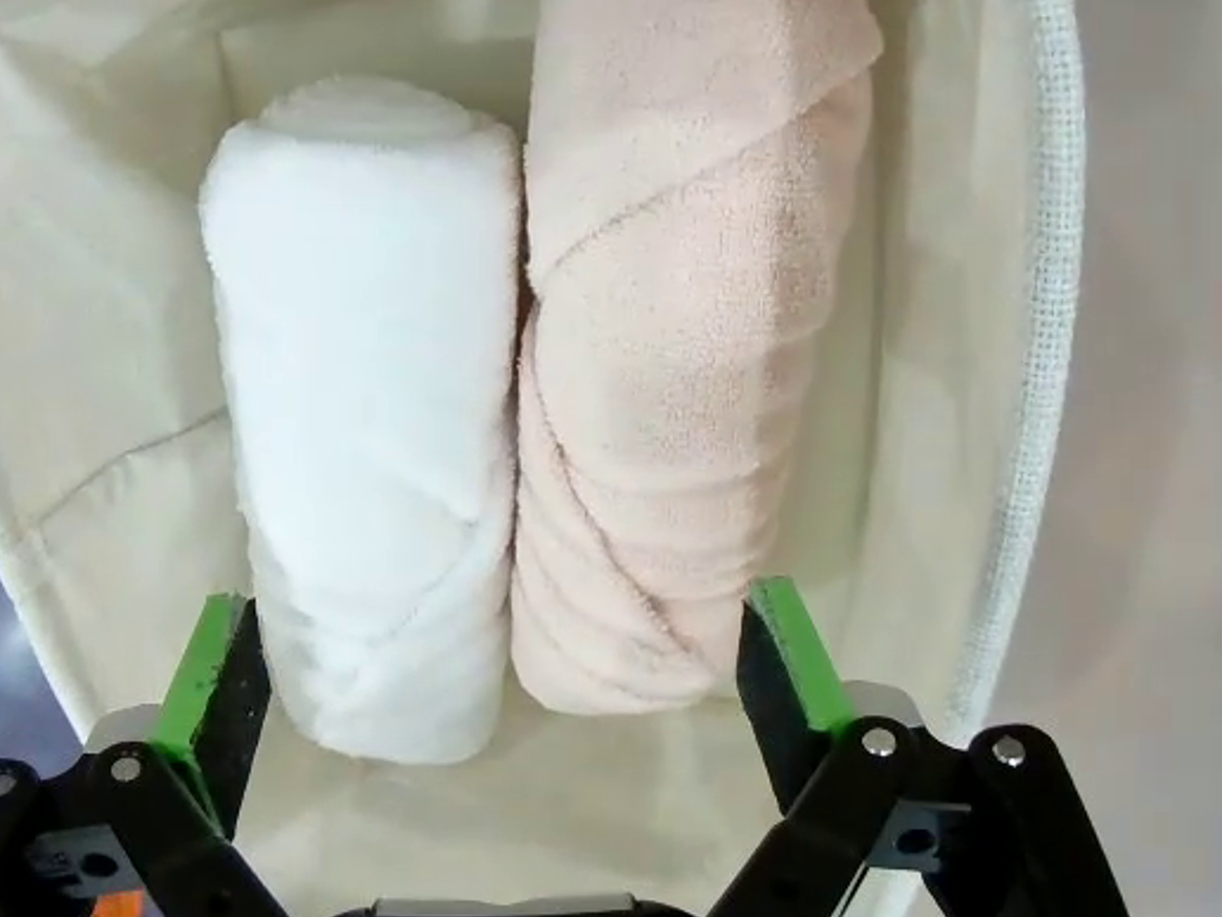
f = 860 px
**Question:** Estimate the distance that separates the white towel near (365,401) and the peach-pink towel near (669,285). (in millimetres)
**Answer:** 73

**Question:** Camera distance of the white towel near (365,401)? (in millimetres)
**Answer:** 197

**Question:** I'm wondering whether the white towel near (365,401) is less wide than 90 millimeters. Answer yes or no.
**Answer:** Yes.

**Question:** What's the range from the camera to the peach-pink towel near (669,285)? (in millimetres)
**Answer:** 178

